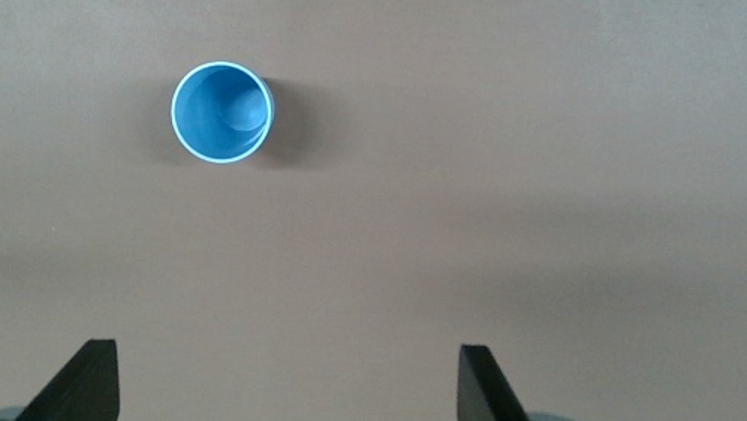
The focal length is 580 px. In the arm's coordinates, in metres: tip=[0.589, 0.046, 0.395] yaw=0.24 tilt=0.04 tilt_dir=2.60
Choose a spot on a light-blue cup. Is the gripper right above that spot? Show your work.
Light-blue cup: at (223, 105)
Spot straight below the gripper: (328, 170)
Error right in the image ≈ -0.099 m
Error up in the image ≈ 0.064 m
Image right, in the arm's axes = (cos(yaw), sin(yaw)) = (cos(0.24), sin(0.24)) = (0.971, 0.238)
Image up, in the arm's axes = (-sin(yaw), cos(yaw)) = (-0.238, 0.971)
Move = error right * image right + error up * image up = -0.099 * (0.971, 0.238) + 0.064 * (-0.238, 0.971) = (-0.111, 0.039) m
Target = tip + move = (0.589, 0.046) + (-0.111, 0.039) = (0.478, 0.085) m
Distance to move = sqrt((-0.111)^2 + 0.039^2) = 0.118 m
Lined up (within 0.02 m)? 0.118 >= 0.02, so no
